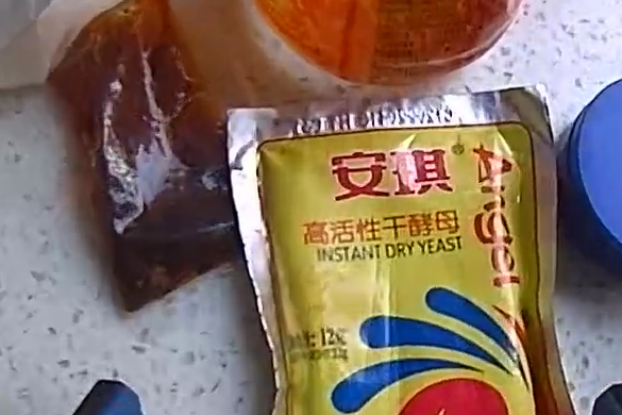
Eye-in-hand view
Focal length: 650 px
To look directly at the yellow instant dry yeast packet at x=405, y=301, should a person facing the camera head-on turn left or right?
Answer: Left.
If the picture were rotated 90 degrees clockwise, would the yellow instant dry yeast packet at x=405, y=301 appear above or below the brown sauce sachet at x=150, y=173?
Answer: Below.
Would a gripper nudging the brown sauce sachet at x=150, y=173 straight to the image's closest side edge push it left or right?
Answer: Left.
